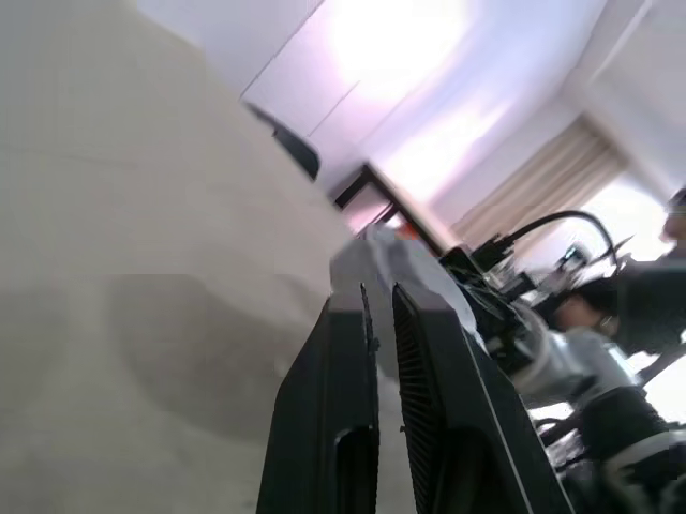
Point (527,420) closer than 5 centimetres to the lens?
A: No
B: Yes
A
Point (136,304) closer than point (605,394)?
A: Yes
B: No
A
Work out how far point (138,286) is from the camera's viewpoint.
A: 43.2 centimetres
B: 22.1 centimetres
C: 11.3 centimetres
B
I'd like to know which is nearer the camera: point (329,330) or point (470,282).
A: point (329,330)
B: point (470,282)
A
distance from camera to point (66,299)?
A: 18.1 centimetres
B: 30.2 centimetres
A
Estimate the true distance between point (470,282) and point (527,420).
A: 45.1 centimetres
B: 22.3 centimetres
B
